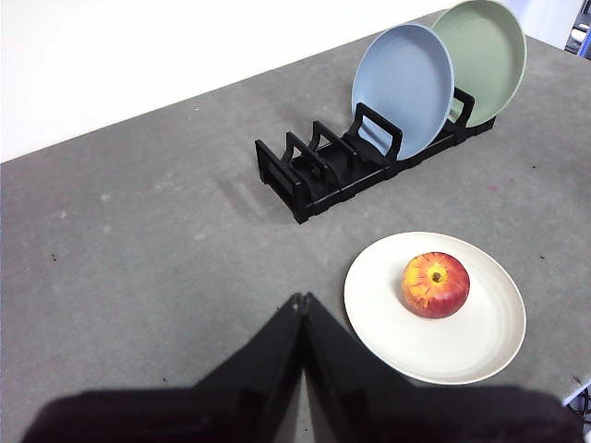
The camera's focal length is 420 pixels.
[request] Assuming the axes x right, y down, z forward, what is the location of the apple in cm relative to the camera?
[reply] (15.0, 6.6, 47.1)
